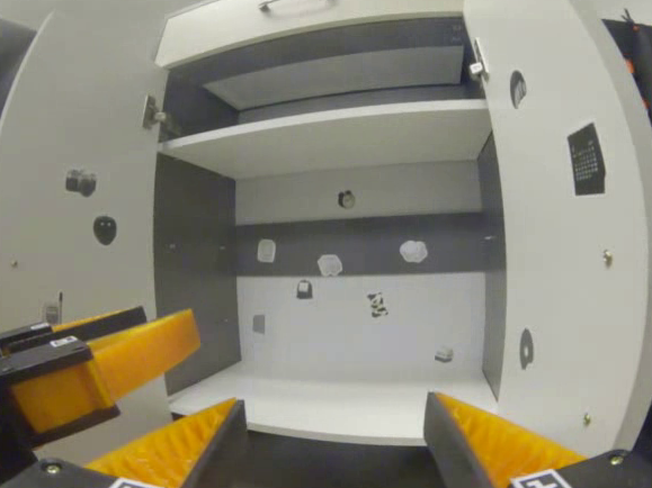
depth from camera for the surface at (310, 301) Approximately 68.9 centimetres.
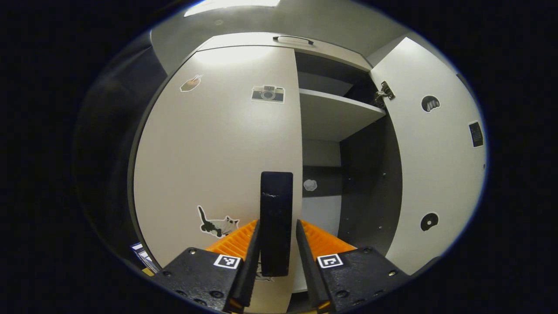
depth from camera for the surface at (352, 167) Approximately 42.2 centimetres.
